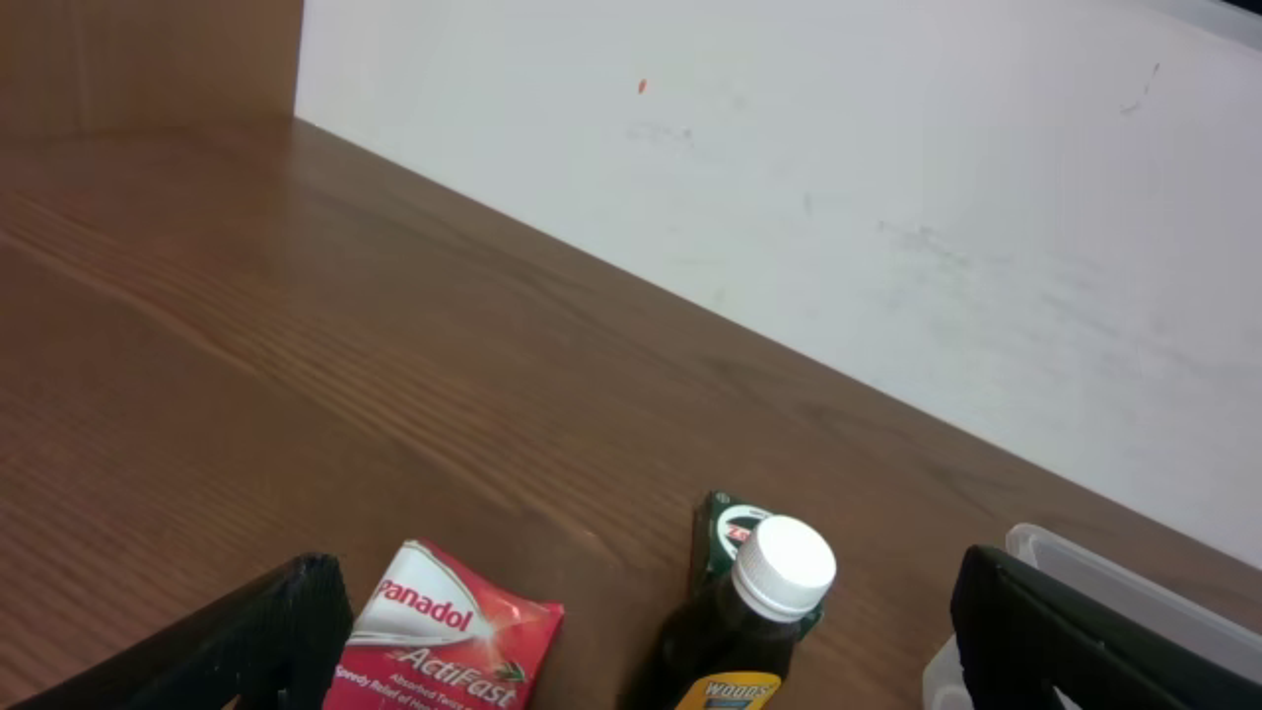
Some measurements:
Say how far the small dark bottle @ (716, 667) is from the white cap @ (785, 565). Measure in inches.
=> My estimate is 1.8 inches.
With the gripper opened to 0.52 inches, will the white cap @ (785, 565) fit between the fingers? Reply YES or NO.
=> NO
Can you tell how far the white cap @ (785, 565) is from the camera (inches)?
=> Its depth is about 8.0 inches.
